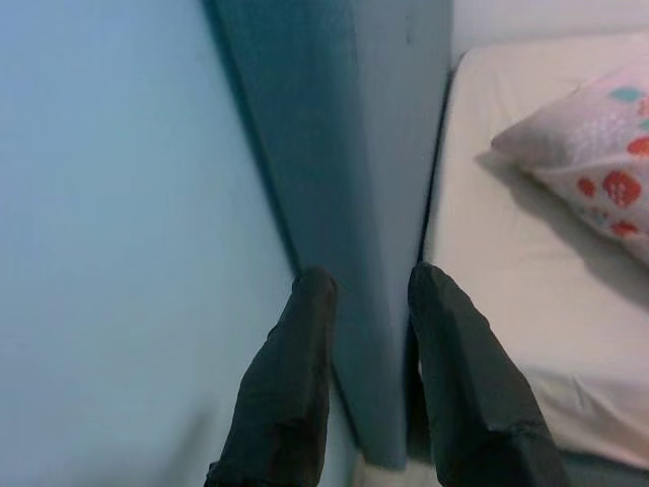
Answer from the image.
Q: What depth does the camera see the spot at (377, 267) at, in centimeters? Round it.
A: 35 cm
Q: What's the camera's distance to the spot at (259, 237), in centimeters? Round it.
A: 34 cm
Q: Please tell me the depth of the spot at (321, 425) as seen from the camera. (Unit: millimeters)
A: 71 mm
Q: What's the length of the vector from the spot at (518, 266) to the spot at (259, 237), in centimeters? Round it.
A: 37 cm
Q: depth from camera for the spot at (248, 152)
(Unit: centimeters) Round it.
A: 31 cm
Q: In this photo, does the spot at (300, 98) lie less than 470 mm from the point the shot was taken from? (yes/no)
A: Yes
